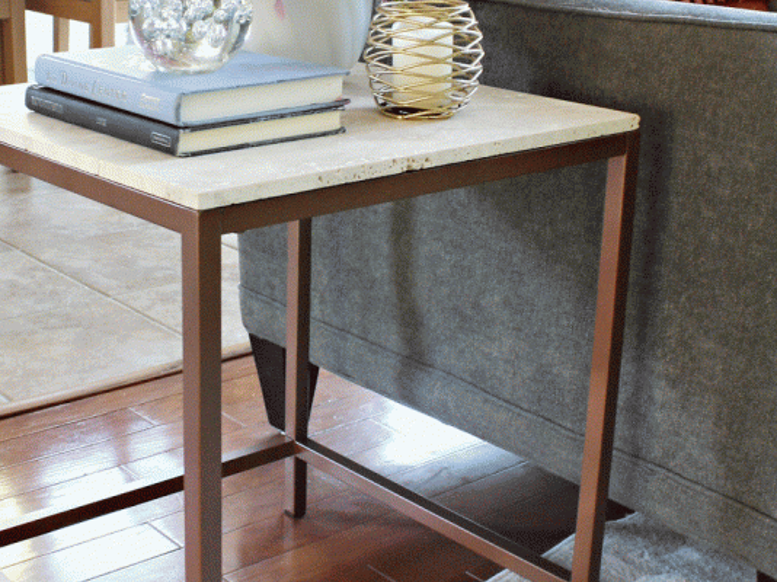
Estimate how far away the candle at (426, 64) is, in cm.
105.6
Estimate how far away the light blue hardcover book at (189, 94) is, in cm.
99.4
